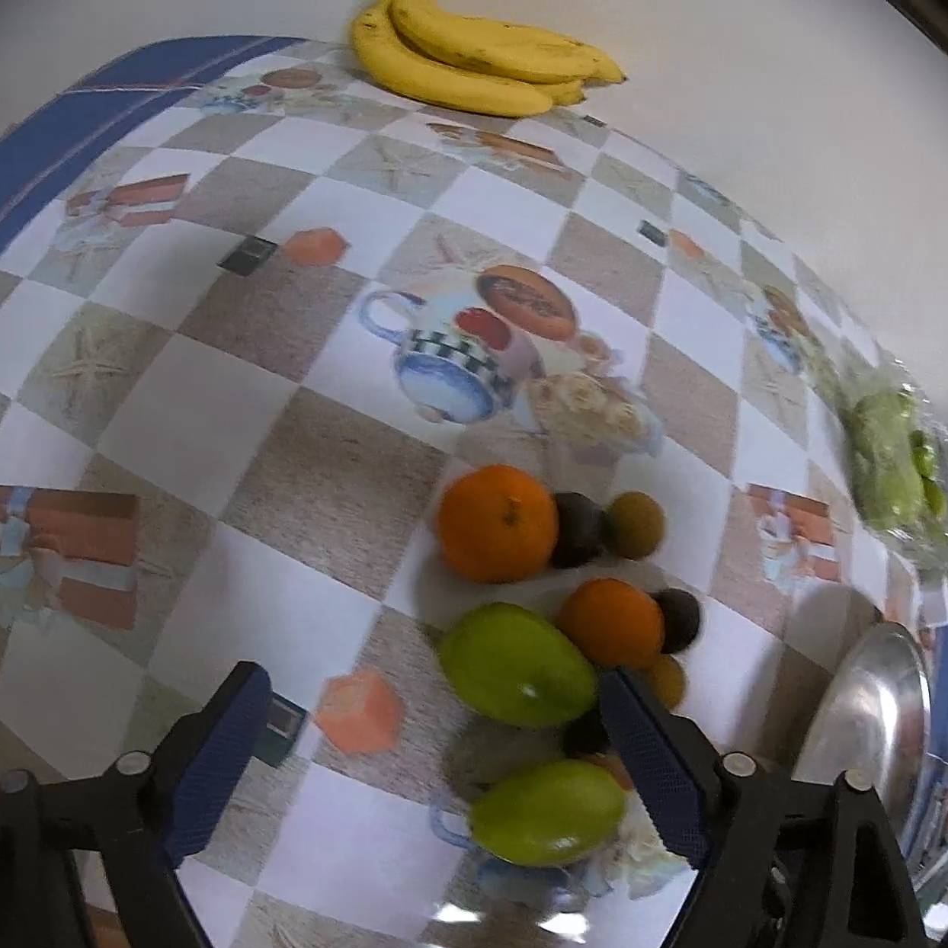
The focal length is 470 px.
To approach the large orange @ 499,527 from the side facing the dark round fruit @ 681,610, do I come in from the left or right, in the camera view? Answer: right
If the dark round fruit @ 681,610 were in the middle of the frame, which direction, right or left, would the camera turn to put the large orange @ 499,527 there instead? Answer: left
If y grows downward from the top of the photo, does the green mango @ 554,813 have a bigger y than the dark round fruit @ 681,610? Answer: yes
